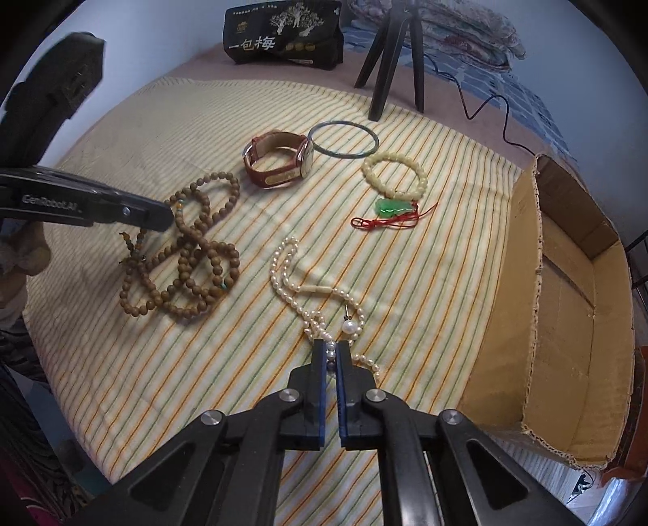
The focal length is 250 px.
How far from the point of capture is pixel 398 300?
15.3cm

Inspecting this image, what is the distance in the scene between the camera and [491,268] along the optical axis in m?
0.165

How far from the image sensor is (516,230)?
15.4 centimetres

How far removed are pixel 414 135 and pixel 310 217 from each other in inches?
6.63

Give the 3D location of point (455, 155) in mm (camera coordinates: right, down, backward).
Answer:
(141, -136, -219)

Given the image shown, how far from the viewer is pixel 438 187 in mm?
195

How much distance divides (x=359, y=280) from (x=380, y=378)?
62 millimetres

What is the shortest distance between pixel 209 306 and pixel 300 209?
9.3 centimetres

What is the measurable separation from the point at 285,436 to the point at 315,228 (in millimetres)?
135

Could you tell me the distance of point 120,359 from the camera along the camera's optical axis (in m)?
0.125

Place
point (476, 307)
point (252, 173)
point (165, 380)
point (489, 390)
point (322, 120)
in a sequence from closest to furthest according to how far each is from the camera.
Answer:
point (489, 390)
point (165, 380)
point (476, 307)
point (252, 173)
point (322, 120)

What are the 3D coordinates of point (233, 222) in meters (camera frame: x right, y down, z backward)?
(-0.067, -0.043, -0.170)

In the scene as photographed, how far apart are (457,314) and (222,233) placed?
0.173 metres

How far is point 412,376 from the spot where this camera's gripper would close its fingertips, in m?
0.055

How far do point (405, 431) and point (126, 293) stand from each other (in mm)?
182

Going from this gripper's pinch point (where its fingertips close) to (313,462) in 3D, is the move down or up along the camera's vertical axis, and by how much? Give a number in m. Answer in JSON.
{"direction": "down", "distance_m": 0.065}

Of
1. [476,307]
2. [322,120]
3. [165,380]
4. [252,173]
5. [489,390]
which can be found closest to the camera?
[489,390]

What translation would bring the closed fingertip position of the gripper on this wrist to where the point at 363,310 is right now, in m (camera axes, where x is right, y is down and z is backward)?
(0.022, -0.019, -0.021)

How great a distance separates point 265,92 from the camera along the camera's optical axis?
0.260 meters

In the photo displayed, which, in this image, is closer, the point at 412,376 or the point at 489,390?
the point at 489,390

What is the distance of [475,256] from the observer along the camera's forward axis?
0.168 meters

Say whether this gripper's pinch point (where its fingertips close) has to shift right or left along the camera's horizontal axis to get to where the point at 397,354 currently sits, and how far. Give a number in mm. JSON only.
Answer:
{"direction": "right", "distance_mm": 42}

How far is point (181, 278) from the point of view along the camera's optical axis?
0.147 meters

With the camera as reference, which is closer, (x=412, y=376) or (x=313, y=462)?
(x=313, y=462)

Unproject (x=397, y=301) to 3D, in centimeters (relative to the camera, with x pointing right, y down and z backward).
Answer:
(4.5, 1.3, -15.3)

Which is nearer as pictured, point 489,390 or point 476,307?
point 489,390

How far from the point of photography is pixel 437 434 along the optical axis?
0.206 ft
